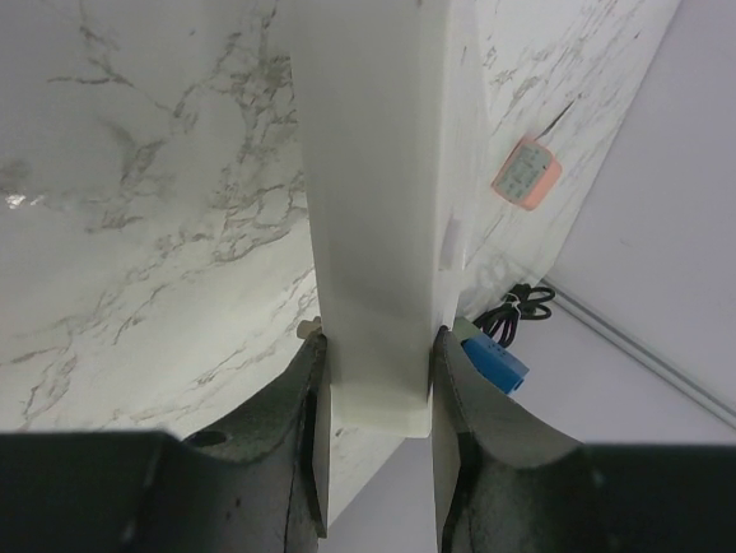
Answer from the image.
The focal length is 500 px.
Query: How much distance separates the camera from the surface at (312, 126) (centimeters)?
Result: Relative to the camera, the surface at (312, 126) sits at a depth of 9.9cm.
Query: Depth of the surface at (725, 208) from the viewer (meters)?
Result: The depth of the surface at (725, 208) is 0.555m.
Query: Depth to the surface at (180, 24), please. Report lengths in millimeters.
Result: Seen from the camera, the surface at (180, 24) lies at a depth of 113mm.
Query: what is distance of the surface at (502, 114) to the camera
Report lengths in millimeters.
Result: The camera sees the surface at (502, 114) at a depth of 283mm.
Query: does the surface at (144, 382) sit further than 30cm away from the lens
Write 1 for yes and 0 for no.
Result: 0
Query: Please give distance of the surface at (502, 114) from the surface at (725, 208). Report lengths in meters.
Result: The surface at (725, 208) lies at a distance from the surface at (502, 114) of about 0.432m.
